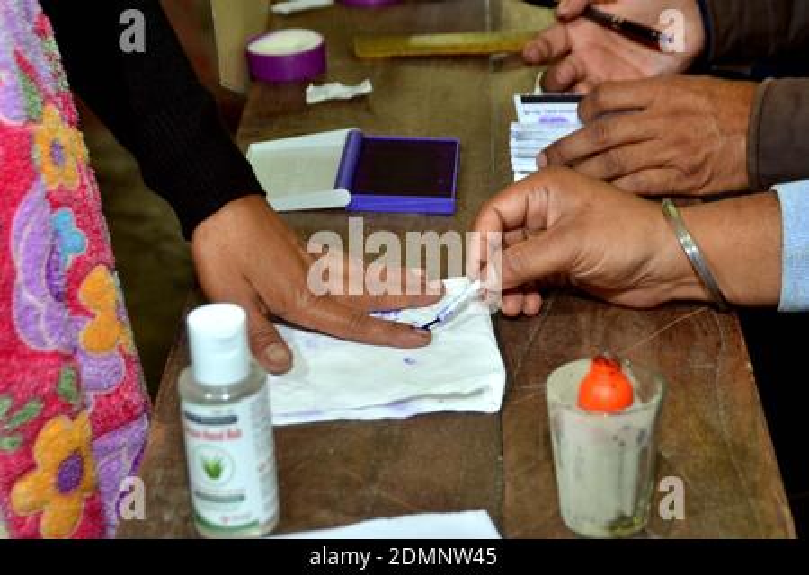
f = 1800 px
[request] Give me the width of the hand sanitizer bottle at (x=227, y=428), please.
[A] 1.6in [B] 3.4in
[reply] [A] 1.6in
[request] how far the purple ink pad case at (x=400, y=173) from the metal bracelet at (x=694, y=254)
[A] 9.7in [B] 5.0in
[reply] [A] 9.7in
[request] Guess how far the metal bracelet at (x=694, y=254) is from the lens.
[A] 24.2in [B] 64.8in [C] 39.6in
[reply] [C] 39.6in
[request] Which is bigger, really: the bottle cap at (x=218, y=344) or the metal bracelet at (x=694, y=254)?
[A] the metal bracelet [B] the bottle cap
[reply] [A] the metal bracelet
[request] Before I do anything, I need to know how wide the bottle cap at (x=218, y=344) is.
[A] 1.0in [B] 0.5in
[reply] [A] 1.0in
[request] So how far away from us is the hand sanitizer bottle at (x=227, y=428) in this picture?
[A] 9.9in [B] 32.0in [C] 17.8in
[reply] [B] 32.0in
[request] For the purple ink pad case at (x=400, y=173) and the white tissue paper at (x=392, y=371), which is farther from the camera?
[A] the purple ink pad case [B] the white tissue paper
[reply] [A] the purple ink pad case
